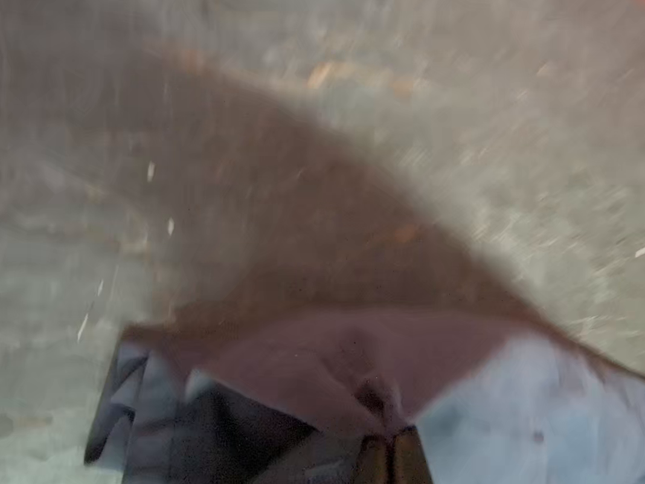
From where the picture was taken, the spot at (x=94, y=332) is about 22.2 cm away.
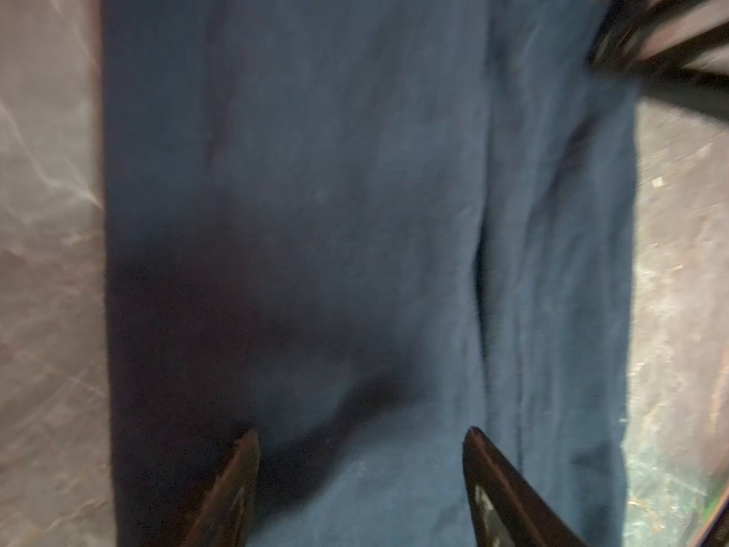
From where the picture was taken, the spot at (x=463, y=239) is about 11.6 cm away.
